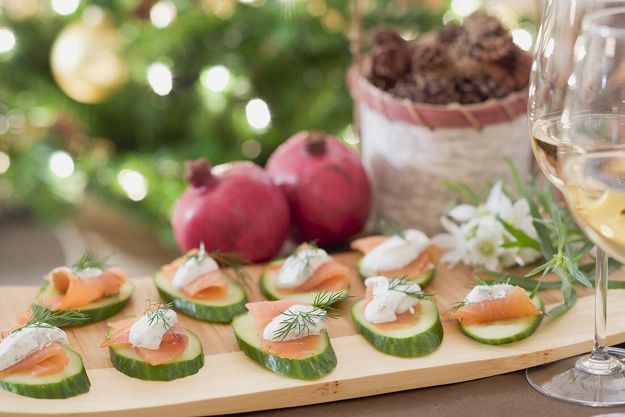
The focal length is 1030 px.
- dist the green leaf sprig at pixel (51, 318) to the cucumber slice at pixel (279, 362): 13.6 centimeters.
- depth of the cucumber slice at pixel (279, 362): 58.9 centimeters.
- the green leaf sprig at pixel (51, 318) or the red pomegranate at pixel (231, 211) farther away: The red pomegranate.
- proximity winner the gold christmas ornament at pixel (88, 59) vs the smoked salmon slice at pixel (496, 309): The smoked salmon slice.
- far object point (79, 307) vs point (140, 30): Point (140, 30).
